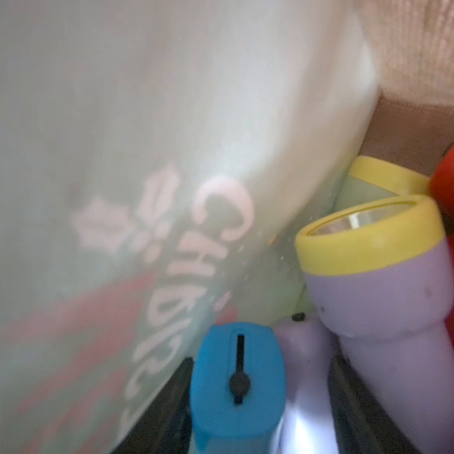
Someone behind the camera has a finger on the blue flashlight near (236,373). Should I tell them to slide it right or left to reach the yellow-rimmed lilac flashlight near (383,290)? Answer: right
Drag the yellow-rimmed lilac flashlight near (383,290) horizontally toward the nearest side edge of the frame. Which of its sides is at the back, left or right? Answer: left
